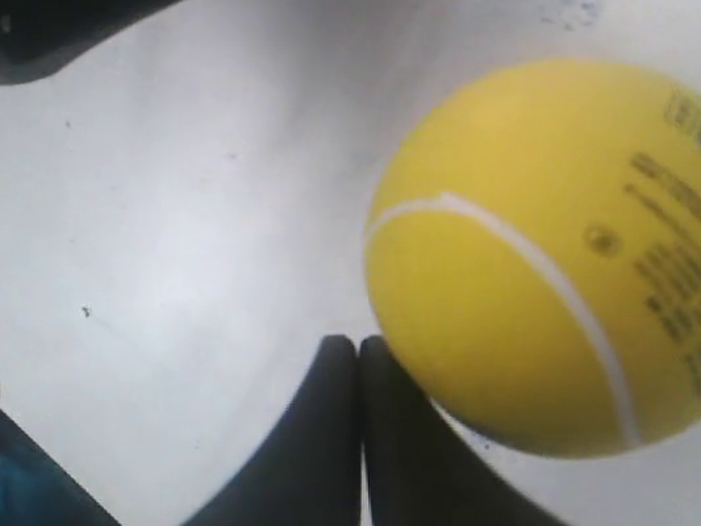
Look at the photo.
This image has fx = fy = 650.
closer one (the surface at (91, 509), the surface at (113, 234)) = The surface at (113, 234)
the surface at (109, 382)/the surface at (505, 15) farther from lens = The surface at (109, 382)
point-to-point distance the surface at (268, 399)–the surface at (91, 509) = 4 in
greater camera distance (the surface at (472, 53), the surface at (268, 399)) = The surface at (268, 399)
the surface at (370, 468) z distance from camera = 4 in
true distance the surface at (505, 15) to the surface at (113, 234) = 5 in
